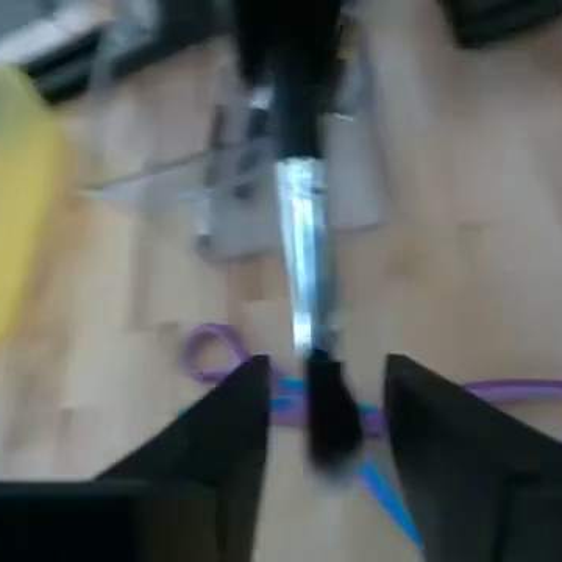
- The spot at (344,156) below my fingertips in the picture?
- no
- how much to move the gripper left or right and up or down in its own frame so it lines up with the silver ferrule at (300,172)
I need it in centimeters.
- 0.6 cm to the left; 4.1 cm up
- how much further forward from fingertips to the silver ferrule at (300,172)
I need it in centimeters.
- roughly 1.6 cm
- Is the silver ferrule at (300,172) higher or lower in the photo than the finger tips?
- higher
